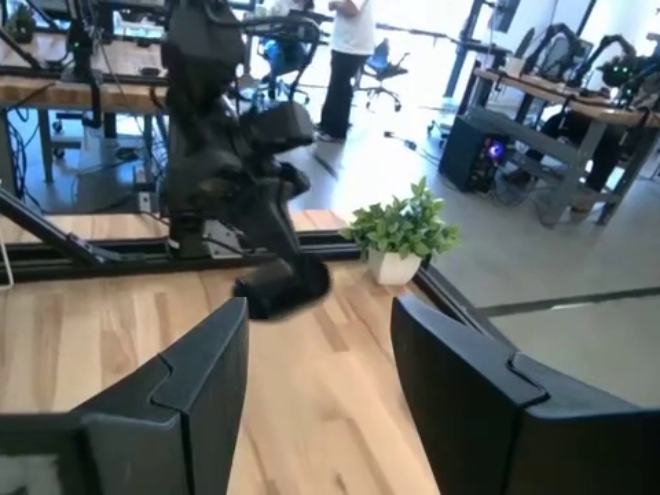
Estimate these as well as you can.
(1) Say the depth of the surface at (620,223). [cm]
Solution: 371.7 centimeters
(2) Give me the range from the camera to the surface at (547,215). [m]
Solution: 3.498 meters
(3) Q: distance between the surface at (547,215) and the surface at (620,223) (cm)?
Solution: 69.2 centimeters
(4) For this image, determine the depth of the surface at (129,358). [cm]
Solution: 50.4 centimeters
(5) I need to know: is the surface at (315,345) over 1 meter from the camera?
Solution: no
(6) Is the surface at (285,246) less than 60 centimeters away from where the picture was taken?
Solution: yes
